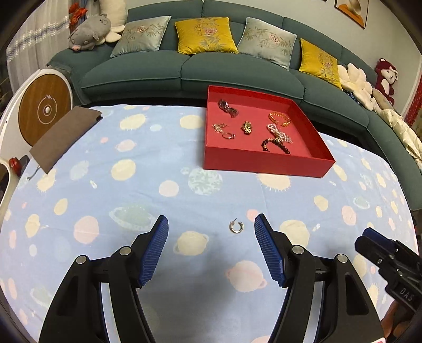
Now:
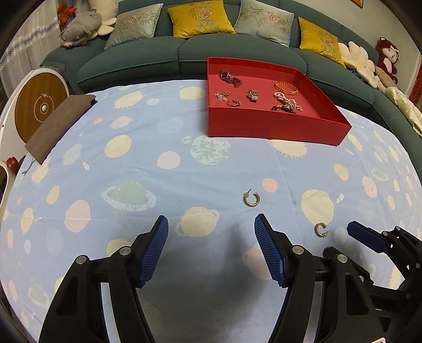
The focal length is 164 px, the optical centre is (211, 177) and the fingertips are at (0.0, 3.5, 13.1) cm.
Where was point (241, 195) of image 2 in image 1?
[228, 223]
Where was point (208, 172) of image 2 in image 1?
[202, 202]
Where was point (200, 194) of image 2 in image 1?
[194, 220]
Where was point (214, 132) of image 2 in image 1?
[209, 166]
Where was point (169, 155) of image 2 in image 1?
[169, 184]
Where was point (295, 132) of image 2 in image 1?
[281, 167]
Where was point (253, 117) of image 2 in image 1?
[244, 156]
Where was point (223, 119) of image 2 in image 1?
[217, 156]
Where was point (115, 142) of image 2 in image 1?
[121, 165]
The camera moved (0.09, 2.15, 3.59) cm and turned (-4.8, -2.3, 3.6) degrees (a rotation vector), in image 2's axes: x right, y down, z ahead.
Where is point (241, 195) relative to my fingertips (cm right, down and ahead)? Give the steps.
Same point in image 1: (228, 223)
Lens distortion: too large to triangulate
Depth by eye ≈ 17.4 cm
Right of the camera = (x - centre x) × depth / focal length = (241 - 211) × 17.4 / 164 = 3.2 cm
Down from the camera = (y - centre y) × depth / focal length = (195 - 177) × 17.4 / 164 = 1.9 cm
From the fingertips = (right, down, depth) - fingertips = (3.2, 1.9, 17.4) - (0.0, 3.5, 13.1) = (3.2, -1.6, 4.3) cm
Between the fingers? no
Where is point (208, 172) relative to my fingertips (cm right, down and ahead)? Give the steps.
Same point in image 1: (202, 202)
Lens distortion: small
With the camera's turn undone = (202, 202) rotated by (4.8, 2.3, -3.6) degrees = (210, 188)
Shift in y = 188 - 172 = 16 px
Pixels from centre = 188 - 177 = 11 px
Depth = (focal length × move down - pixels from centre × move ahead) / shift = (164 × 2.15 - 11 × 3.59) / 16 = (352.6 - 39.49) / 16 = 313.11 / 16 = 19.6 cm
Right of the camera = (x - centre x) × depth / focal length = (208 - 211) × 19.6 / 164 = -0.4 cm
Down from the camera = (y - centre y) × depth / focal length = (172 - 177) × 19.6 / 164 = -0.6 cm
From the fingertips = (right, down, depth) - fingertips = (-0.4, -0.6, 19.6) - (0.0, 3.5, 13.1) = (-0.4, -4.1, 6.5) cm
Between the fingers? no
